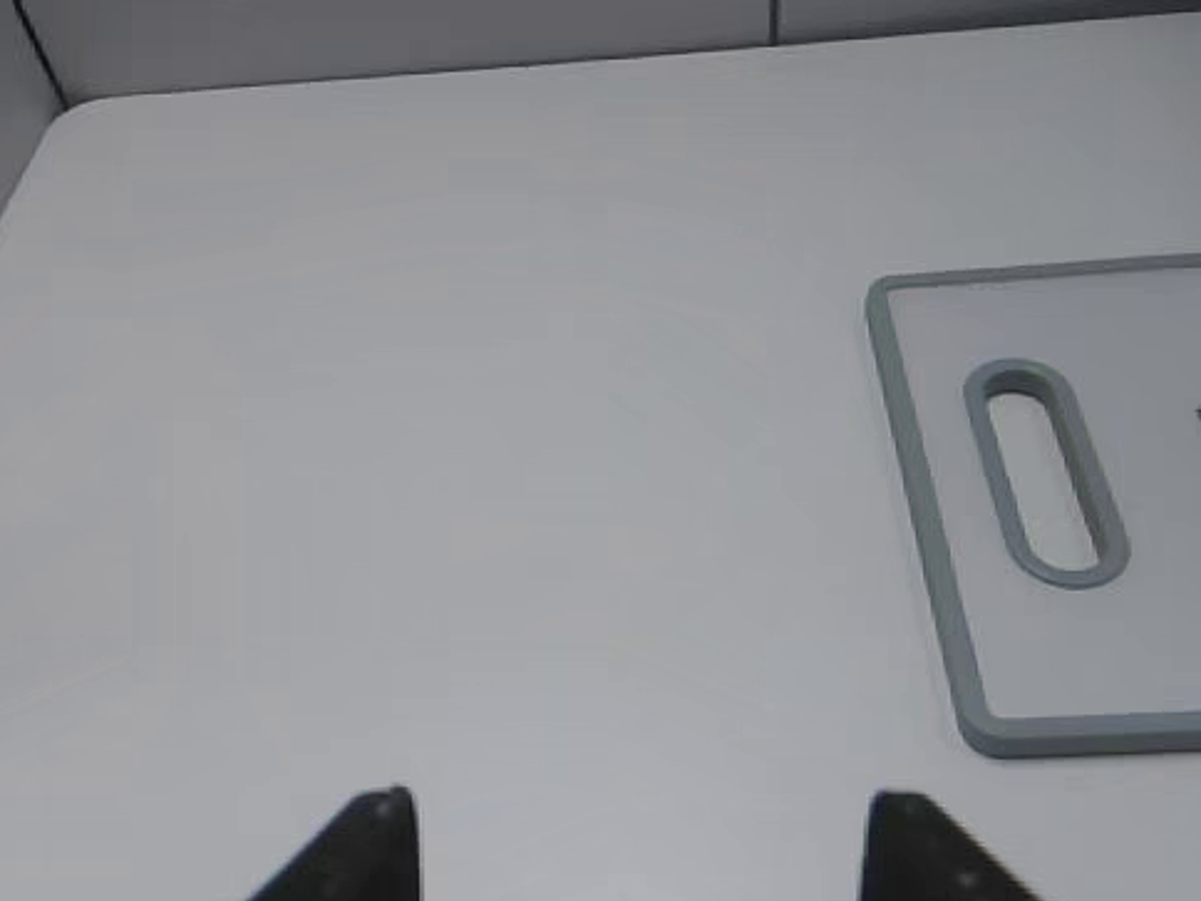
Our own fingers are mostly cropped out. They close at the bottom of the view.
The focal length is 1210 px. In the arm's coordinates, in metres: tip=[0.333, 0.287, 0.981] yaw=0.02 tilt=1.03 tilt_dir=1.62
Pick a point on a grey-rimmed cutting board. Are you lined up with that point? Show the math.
Grey-rimmed cutting board: at (924, 532)
Spot straight below the gripper: below the image
Gap right in the image ≈ 0.096 m
Gap up in the image ≈ 0.224 m
Image right, in the arm's axes = (cos(yaw), sin(yaw)) = (cos(0.02), sin(0.02)) = (1.000, 0.020)
Image up, in the arm's axes = (-sin(yaw), cos(yaw)) = (-0.020, 1.000)
Move = gap right * image right + gap up * image up = 0.096 * (1.000, 0.020) + 0.224 * (-0.020, 1.000) = (0.092, 0.226) m
Target = tip + move = (0.333, 0.287) + (0.092, 0.226) = (0.425, 0.513) m
Distance to move = sqrt(0.092^2 + 0.226^2) = 0.244 m
Lined up (within 0.02 m)? 0.244 >= 0.02, so no
